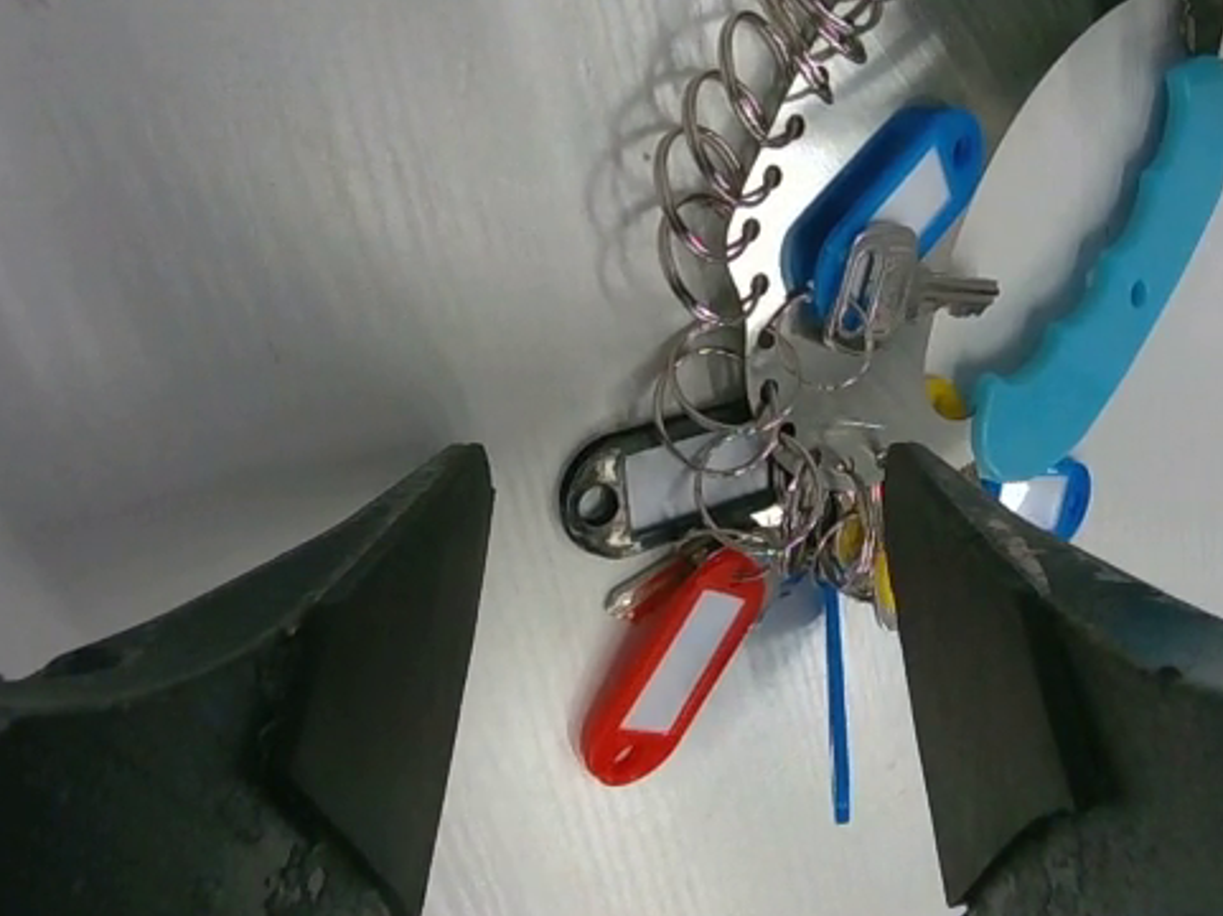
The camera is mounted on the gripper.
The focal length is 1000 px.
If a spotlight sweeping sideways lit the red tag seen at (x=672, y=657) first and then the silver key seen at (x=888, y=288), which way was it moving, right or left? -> right
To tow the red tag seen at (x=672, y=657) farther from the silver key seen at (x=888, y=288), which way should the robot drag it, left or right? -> left
